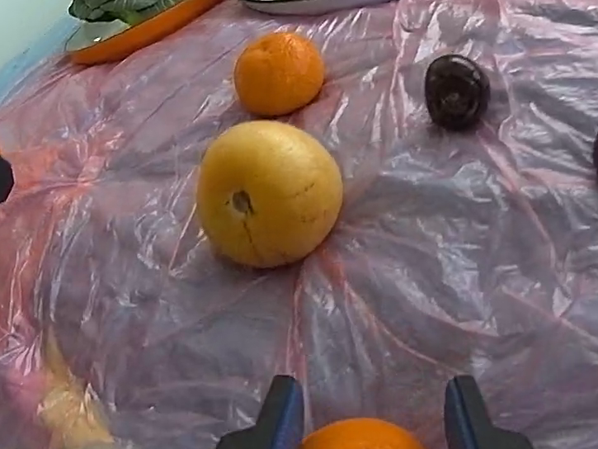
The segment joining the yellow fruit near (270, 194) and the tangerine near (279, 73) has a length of 0.095 m.
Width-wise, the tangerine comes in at 0.044 m.
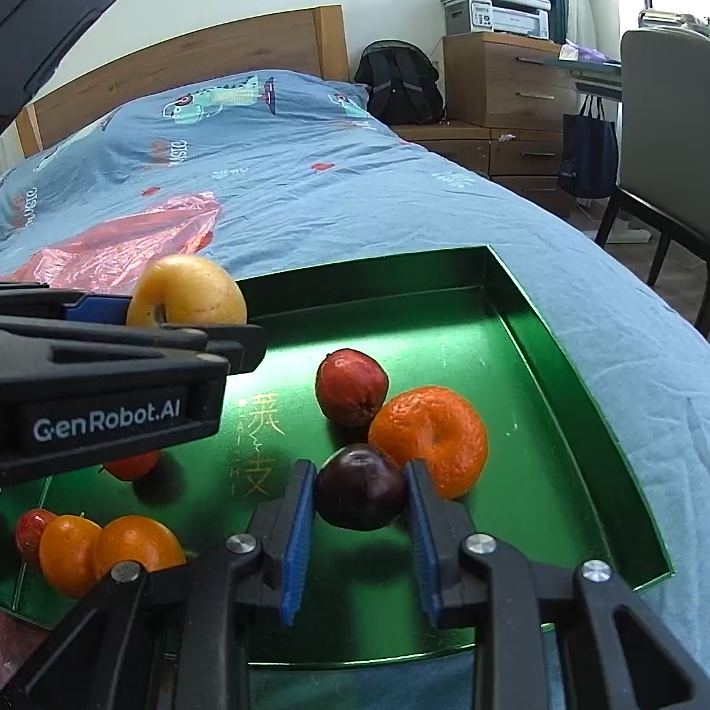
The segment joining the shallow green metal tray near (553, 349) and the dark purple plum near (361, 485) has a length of 0.120 m.
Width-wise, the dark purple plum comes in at 0.026 m.
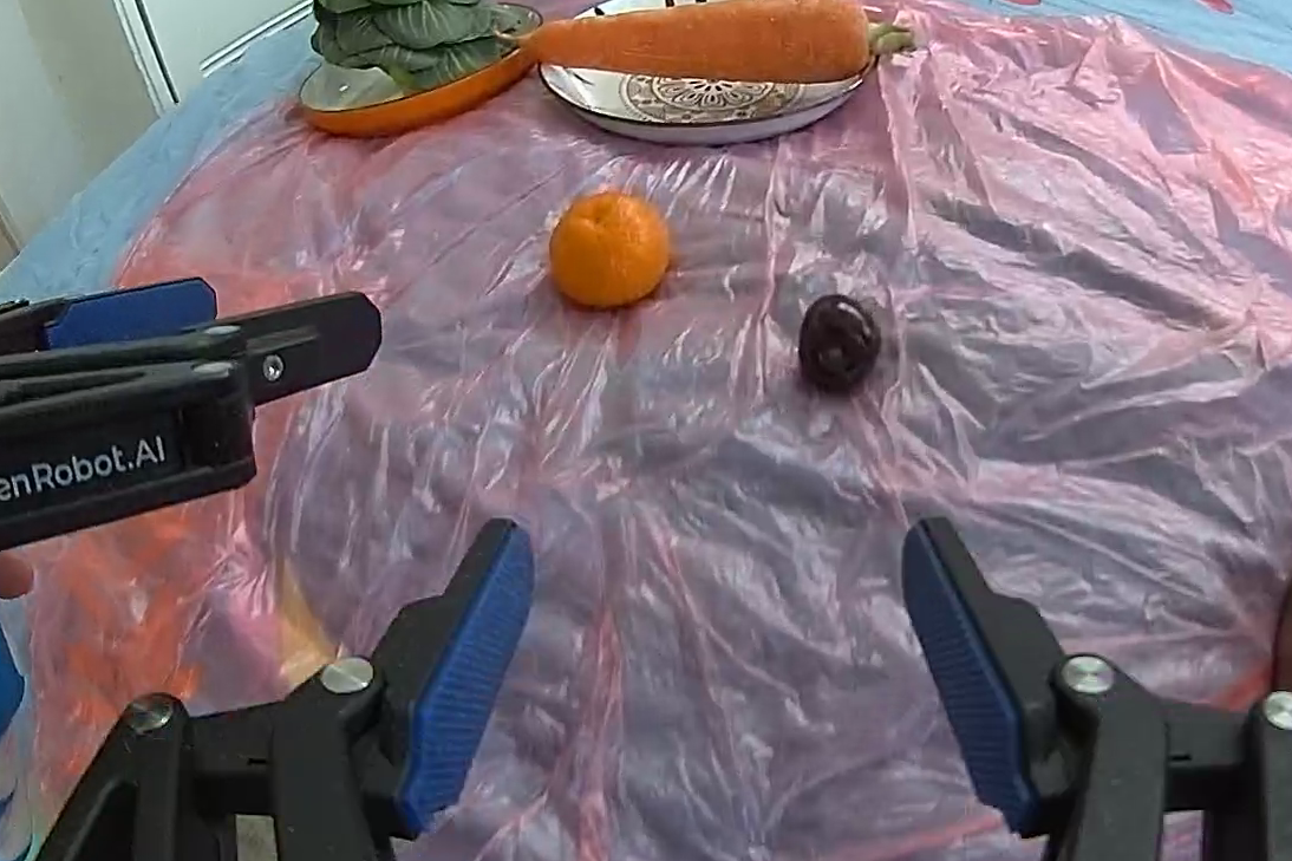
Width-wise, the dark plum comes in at 0.026 m.
